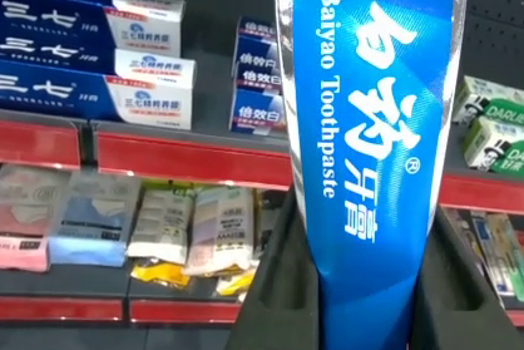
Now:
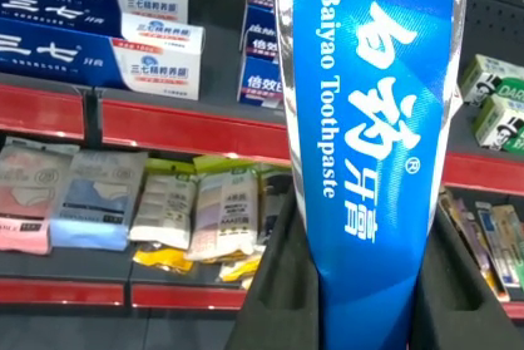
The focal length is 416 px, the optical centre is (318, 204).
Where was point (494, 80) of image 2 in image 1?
[482, 102]
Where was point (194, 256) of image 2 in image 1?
[192, 271]
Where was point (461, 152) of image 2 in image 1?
[451, 173]
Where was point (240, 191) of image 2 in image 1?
[236, 205]
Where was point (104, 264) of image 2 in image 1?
[102, 280]
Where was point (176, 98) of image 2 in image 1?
[169, 128]
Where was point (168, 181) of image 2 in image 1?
[165, 196]
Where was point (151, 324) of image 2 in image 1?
[150, 335]
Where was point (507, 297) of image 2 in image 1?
[502, 304]
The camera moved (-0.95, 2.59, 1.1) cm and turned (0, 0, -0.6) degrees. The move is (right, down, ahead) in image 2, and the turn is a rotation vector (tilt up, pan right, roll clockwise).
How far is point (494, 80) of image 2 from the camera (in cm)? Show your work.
Match in image 1: (482, 102)
Lens distortion: small
Without the rotation = (482, 102) rotated by (0, 0, 0.6) degrees = (483, 104)
Parallax in y = 104 − 80 = 24 px
Pixels from centre = 104 − 204 = -100 px
Depth = (focal length × move down − pixels from centre × move ahead) ÷ parallax = (416 × 2.59 − (-100) × 1.1) ÷ 24 = (1077.44 − (-110)) ÷ 24 = 1187.44 ÷ 24 = 49.5 cm
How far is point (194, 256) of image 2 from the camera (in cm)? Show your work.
Match in image 1: (192, 271)
Lens distortion: small
Without the rotation = (192, 271) rotated by (0, 0, 0.6) degrees = (191, 270)
Parallax in y = 270 − 256 = 14 px
Pixels from centre = 270 − 204 = 66 px
Depth = (focal length × move down − pixels from centre × move ahead) ÷ parallax = (416 × 2.59 − 66 × 1.1) ÷ 14 = (1077.44 − 72.6) ÷ 14 = 1004.84 ÷ 14 = 71.8 cm
